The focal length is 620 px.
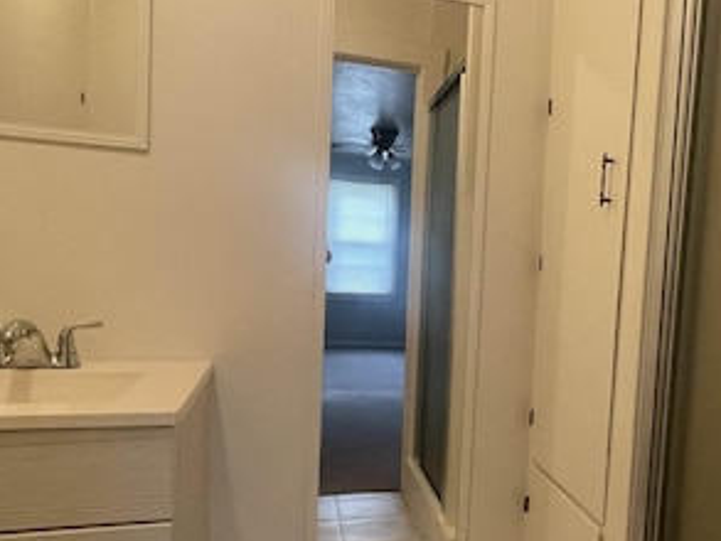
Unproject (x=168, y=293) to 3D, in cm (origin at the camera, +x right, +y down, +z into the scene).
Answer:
(-43, 7, 173)

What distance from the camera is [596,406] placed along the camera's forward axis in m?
1.26

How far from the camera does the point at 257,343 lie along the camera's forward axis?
1738 millimetres

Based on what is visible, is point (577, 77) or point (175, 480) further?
point (577, 77)

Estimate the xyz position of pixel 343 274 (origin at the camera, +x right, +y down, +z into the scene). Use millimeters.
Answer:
(-18, 16, 1778)

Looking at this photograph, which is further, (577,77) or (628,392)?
(577,77)

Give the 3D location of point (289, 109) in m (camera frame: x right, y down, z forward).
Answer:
(-0.15, -0.40, 1.72)

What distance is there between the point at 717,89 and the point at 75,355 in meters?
1.52

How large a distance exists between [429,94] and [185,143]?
644mm

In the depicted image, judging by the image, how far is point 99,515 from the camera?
1.23 meters

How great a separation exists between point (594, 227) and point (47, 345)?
131cm

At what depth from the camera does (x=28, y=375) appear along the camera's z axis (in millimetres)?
1629

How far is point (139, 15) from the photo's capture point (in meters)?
1.71

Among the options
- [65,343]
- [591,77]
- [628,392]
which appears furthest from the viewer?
[65,343]

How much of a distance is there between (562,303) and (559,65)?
0.66 meters

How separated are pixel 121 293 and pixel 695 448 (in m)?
1.38

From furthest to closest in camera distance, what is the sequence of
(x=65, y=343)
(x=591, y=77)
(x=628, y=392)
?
(x=65, y=343) > (x=591, y=77) > (x=628, y=392)

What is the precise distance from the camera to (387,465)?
6.07 ft

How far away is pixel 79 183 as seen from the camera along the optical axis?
1717 mm

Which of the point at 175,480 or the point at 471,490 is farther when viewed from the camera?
the point at 471,490

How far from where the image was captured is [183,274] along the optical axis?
1.73m

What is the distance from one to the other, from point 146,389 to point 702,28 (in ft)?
4.22

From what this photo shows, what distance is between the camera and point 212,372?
1722 mm
